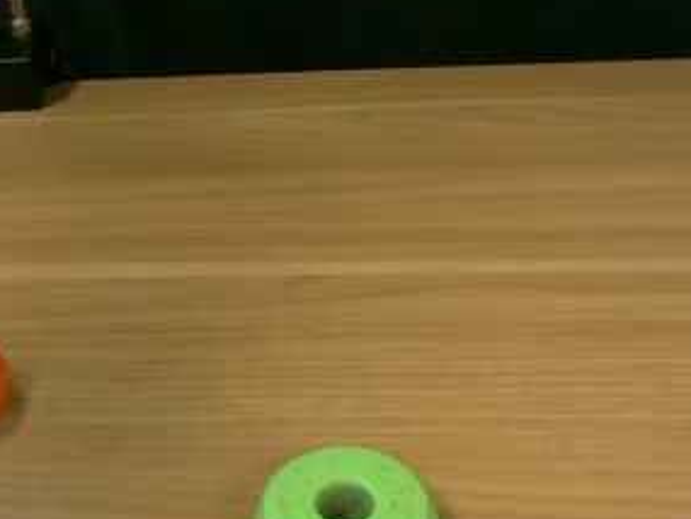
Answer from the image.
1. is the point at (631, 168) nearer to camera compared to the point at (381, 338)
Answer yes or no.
No.
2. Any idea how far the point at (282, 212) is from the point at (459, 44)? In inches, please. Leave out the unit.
12.6
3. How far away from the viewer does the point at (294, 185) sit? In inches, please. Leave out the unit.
19.1
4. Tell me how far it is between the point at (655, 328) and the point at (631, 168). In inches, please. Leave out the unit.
5.2
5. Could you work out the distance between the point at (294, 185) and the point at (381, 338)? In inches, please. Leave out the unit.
5.3
